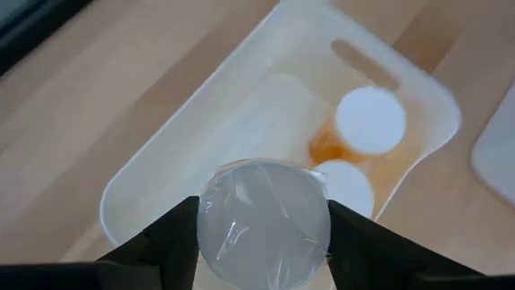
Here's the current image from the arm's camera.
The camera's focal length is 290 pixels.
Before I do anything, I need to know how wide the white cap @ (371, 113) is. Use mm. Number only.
44

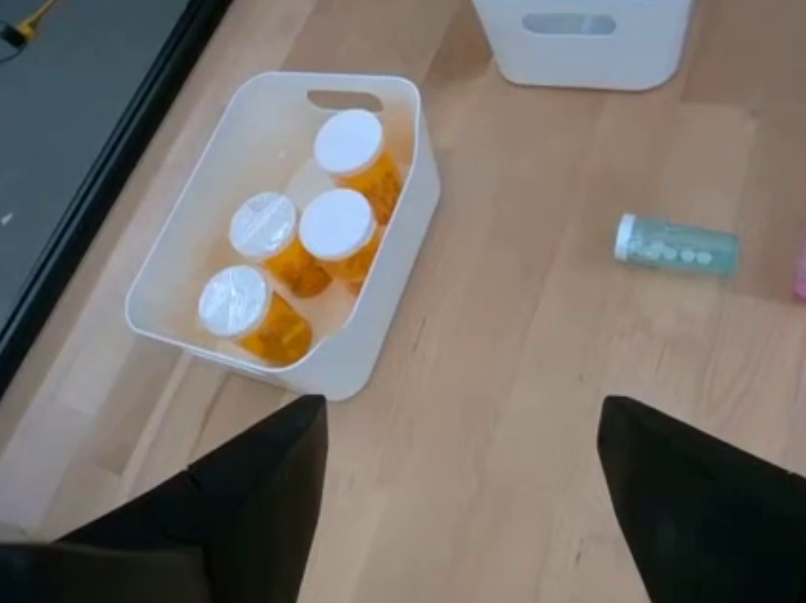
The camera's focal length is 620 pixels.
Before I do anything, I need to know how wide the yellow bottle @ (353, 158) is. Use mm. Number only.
36

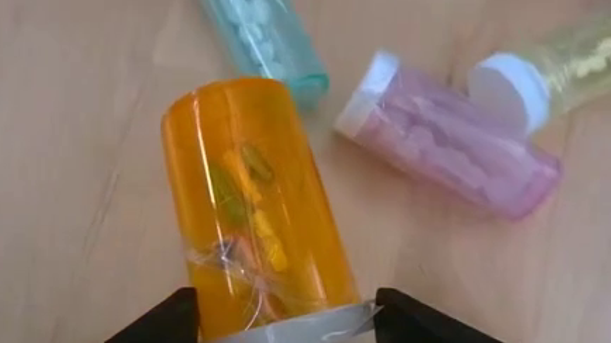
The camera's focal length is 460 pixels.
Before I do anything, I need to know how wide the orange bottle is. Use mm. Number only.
35

